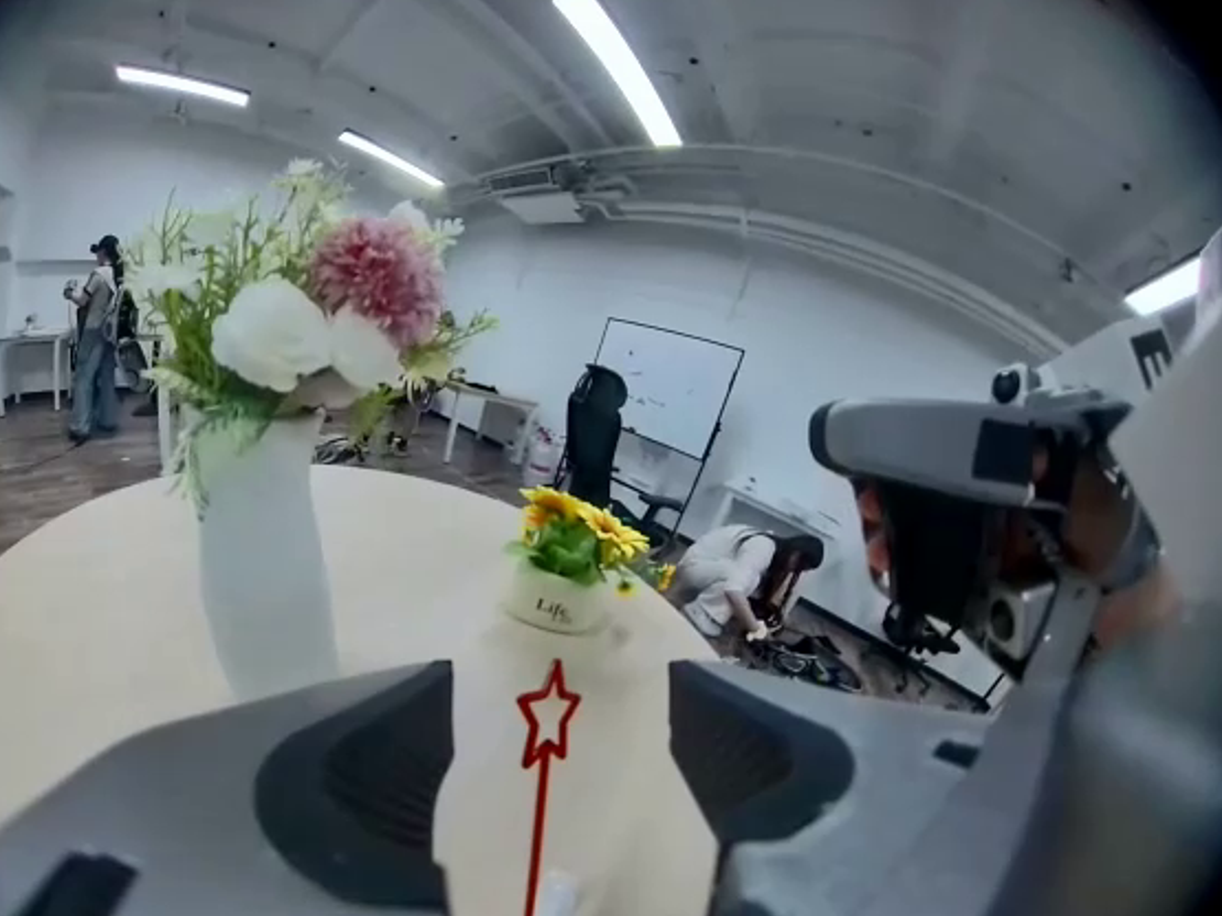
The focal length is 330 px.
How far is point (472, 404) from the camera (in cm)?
399.5
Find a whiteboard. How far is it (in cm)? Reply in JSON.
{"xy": [681, 377], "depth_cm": 237.8}
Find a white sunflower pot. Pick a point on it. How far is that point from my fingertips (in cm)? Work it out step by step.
Where the fingertips would meet: pixel (588, 652), depth ≈ 11.0 cm
White sunflower pot: pixel (542, 600), depth ≈ 38.1 cm
Forward = object depth - fingertip depth = 38.1 - 11.0 = 27.1 cm
Right of the fingertips ≈ -3.5 cm
Down from the fingertips ≈ 6.5 cm
Distance = √(forward² + right² + down²) = √(27.1² + (-3.5)² + 6.5²) = 28.1 cm
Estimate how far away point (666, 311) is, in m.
2.79
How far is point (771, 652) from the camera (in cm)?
155.7
